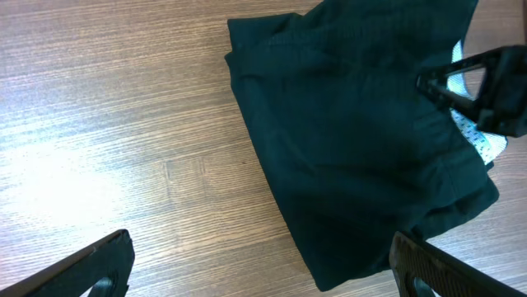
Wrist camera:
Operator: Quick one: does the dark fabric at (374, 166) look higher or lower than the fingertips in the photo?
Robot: higher
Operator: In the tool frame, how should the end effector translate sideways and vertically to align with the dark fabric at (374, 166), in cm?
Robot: right: 12.6 centimetres, then down: 7.9 centimetres
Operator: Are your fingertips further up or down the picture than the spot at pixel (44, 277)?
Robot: up
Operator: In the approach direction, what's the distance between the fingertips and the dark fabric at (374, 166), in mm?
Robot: about 193 millimetres
